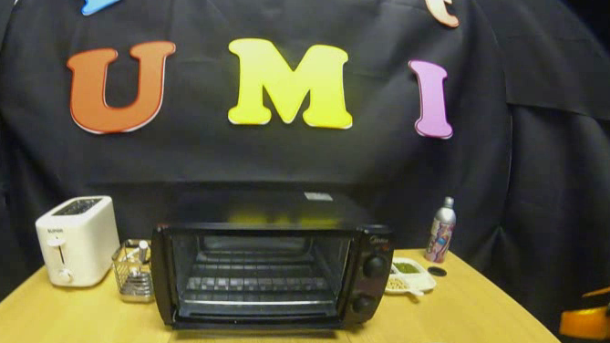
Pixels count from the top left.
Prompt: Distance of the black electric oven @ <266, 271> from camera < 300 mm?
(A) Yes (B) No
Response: B

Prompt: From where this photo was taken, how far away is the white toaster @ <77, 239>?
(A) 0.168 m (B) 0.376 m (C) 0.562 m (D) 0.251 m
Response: B

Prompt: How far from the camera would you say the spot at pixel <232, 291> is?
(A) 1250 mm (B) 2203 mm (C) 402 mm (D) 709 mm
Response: C

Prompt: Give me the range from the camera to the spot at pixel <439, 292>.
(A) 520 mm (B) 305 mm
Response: A

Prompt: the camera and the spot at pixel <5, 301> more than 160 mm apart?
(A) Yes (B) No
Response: A

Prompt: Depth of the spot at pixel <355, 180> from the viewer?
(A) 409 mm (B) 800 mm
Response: B

